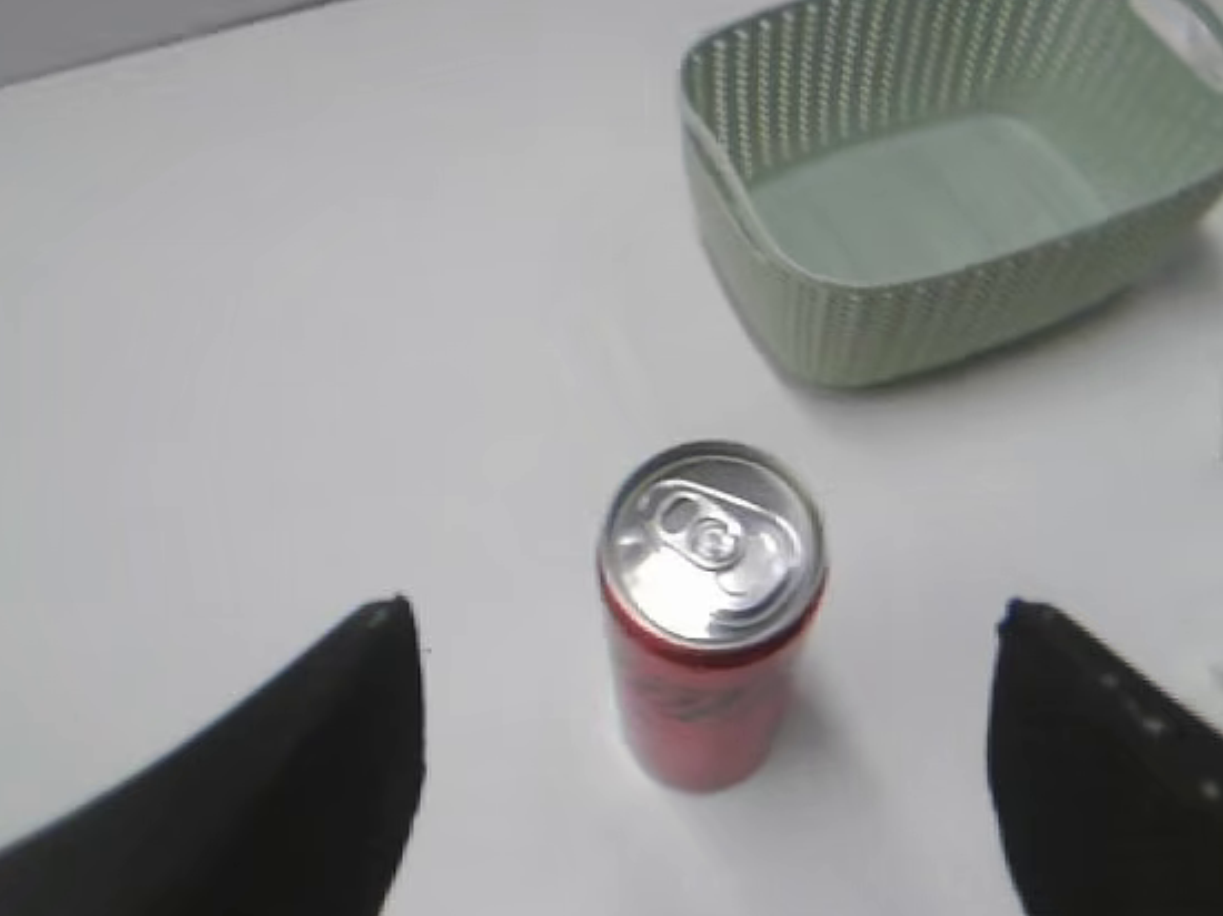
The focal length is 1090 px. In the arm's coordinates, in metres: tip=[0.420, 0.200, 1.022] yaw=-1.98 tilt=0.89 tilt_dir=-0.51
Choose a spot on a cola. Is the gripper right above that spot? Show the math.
Cola: pixel (710, 623)
Spot straight below the gripper: (585, 913)
Gap right in the image ≈ 0.017 m
Gap up in the image ≈ 0.042 m
Image right, in the arm's axes = (cos(yaw), sin(yaw)) = (cos(-1.98), sin(-1.98)) = (-0.398, -0.917)
Image up, in the arm's axes = (-sin(yaw), cos(yaw)) = (0.917, -0.398)
Move = gap right × image right + gap up × image up = 0.017 × (-0.398, -0.917) + 0.042 × (0.917, -0.398) = (0.032, -0.032) m
Target = tip + move = (0.420, 0.200) + (0.032, -0.032) = (0.452, 0.168) m
Distance to move = √(0.032² + (-0.032)²) = 0.045 m
Lined up (within 0.02 m)? 0.045 ≥ 0.02, so no
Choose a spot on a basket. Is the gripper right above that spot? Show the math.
Basket: pixel (948, 305)
Spot straight below the gripper: (585, 913)
Gap right in the image ≈ 0.119 m
Gap up in the image ≈ 0.201 m
Image right, in the arm's axes = (cos(yaw), sin(yaw)) = (cos(-1.98), sin(-1.98)) = (-0.398, -0.917)
Image up, in the arm's axes = (-sin(yaw), cos(yaw)) = (0.917, -0.398)
Move = gap right × image right + gap up × image up = 0.119 × (-0.398, -0.917) + 0.201 × (0.917, -0.398) = (0.137, -0.189) m
Target = tip + move = (0.420, 0.200) + (0.137, -0.189) = (0.557, 0.011) m
Distance to move = √(0.137² + (-0.189)²) = 0.233 m
Lined up (within 0.02 m)? 0.233 ≥ 0.02, so no
